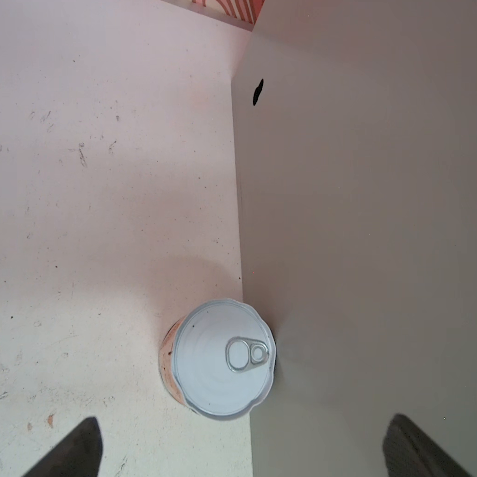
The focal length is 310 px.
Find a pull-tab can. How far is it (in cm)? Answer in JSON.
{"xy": [219, 364], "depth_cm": 20.7}
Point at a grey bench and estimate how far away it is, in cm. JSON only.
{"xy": [468, 275], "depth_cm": 11.3}
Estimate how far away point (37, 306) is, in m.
0.231
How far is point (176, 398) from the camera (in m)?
0.238
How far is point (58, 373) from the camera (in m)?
0.225
